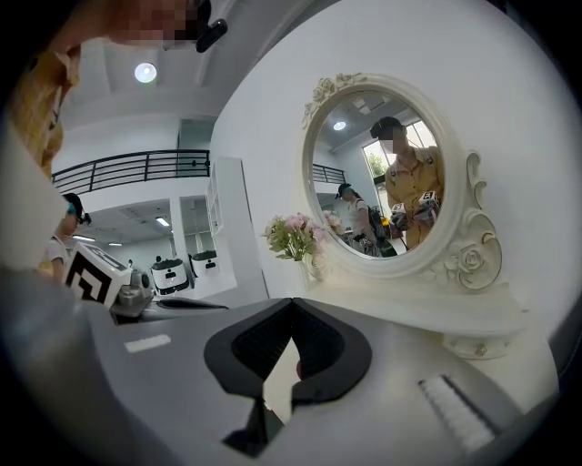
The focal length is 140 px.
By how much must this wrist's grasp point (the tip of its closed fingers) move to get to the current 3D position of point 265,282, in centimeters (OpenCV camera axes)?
(-24.5, 41.6, 105.8)

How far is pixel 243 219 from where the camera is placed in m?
1.128

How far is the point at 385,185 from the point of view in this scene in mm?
349

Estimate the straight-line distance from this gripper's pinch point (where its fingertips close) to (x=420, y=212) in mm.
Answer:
387

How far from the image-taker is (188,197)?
251.8 cm

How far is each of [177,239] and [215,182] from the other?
2055 millimetres

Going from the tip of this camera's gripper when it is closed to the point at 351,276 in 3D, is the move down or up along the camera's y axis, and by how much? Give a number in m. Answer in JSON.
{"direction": "down", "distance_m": 0.110}

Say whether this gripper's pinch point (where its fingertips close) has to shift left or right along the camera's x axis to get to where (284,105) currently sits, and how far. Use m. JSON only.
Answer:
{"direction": "left", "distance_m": 0.044}

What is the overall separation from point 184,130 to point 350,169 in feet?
16.785

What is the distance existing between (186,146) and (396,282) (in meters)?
4.940

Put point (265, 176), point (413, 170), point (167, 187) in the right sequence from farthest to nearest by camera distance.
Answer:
point (167, 187) > point (265, 176) > point (413, 170)

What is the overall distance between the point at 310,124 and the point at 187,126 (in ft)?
16.380

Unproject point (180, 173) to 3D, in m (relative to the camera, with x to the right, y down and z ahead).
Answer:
(-2.659, -1.338, 2.556)

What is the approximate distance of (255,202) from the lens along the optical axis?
3.451ft

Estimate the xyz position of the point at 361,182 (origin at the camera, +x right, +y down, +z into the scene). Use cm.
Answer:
(22.3, -15.6, 40.8)

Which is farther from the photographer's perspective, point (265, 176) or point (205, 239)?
point (205, 239)

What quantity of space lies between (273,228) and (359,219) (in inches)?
12.39

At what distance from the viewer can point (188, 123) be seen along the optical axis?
9.685 ft

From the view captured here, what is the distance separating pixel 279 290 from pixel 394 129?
1.101m

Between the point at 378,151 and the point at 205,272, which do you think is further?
the point at 205,272

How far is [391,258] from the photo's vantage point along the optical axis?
1.139 feet

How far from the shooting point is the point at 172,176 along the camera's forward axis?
8.043ft

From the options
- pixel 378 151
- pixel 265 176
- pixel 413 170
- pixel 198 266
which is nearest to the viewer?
pixel 413 170

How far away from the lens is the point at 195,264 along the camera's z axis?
1.896 metres

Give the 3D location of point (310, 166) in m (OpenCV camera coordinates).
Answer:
(0.071, -0.266, 0.536)

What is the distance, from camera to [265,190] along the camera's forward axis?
886mm

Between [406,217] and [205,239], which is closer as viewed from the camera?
[406,217]
